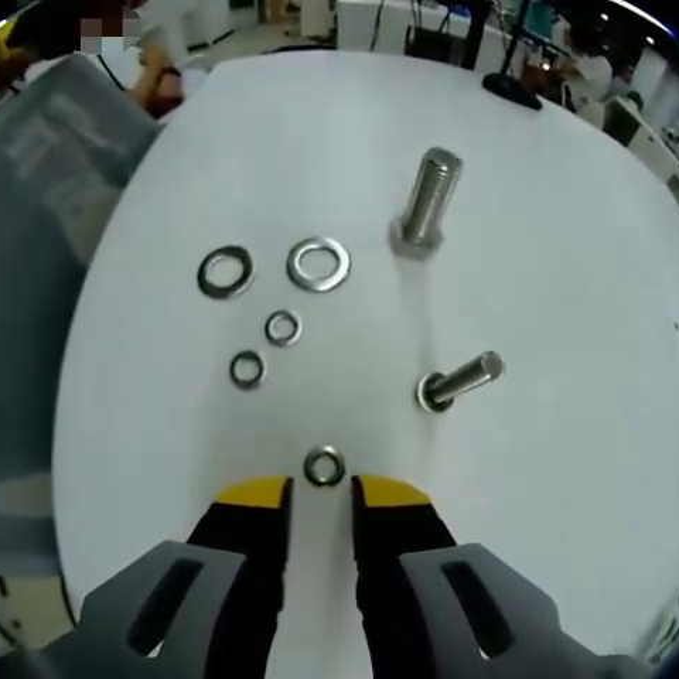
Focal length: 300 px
Question: What would you say the width of the small dark metal washer at (251,357) is?
Answer: For the small dark metal washer at (251,357), the width is 1.8 cm.

Question: In this picture, how far from the camera is the small dark metal washer at (251,357)?
Answer: The estimated depth of the small dark metal washer at (251,357) from the camera is 14.9 cm.

